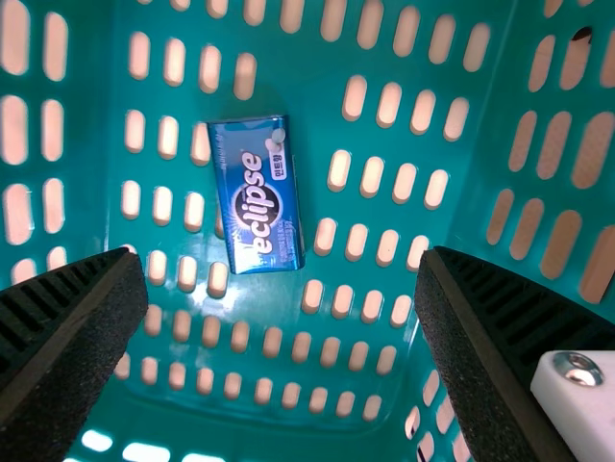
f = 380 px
**Move the basket at (452, 120), not the camera: which way, horizontally, gets it centred in the image?
[1] right [2] left**
2

**Is the basket at (452, 120) to the right of the blue box at (253, 159) or to the left of it, in the image?
[1] left [2] right**
2

**Is the width of the blue box at (253, 159) smaller than 8 cm?
[1] Yes [2] No**
1

